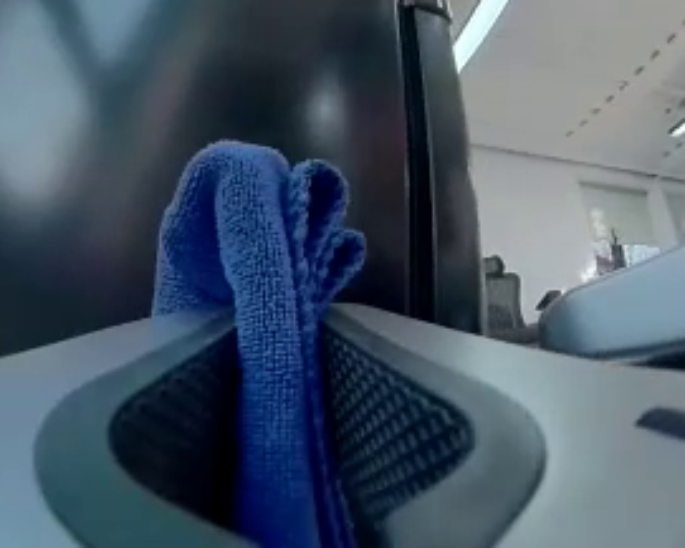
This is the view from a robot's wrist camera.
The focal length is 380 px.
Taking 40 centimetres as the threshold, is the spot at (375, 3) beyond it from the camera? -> No
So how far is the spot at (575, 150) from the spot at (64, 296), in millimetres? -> 5729 millimetres
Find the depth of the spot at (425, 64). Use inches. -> 6.9 inches
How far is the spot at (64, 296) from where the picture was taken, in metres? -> 0.118 metres
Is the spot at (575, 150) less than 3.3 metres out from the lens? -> No
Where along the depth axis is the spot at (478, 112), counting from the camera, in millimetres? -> 3959 millimetres
